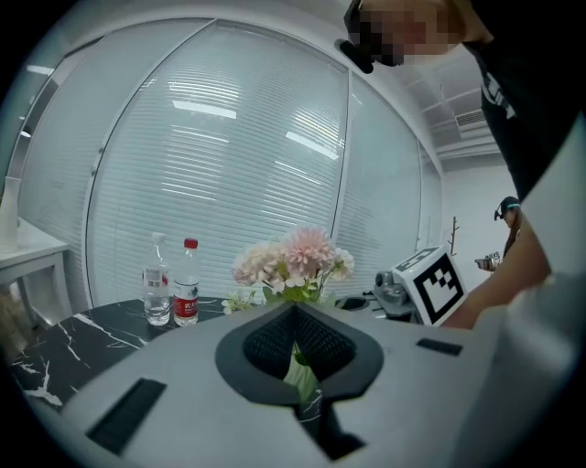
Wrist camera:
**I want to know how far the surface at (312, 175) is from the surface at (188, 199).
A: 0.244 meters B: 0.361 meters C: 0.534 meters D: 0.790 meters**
C

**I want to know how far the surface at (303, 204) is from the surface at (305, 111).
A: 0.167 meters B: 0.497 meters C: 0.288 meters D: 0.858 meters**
B

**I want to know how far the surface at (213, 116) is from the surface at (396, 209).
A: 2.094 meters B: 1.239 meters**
B

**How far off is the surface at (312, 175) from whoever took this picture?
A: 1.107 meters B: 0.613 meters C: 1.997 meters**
B

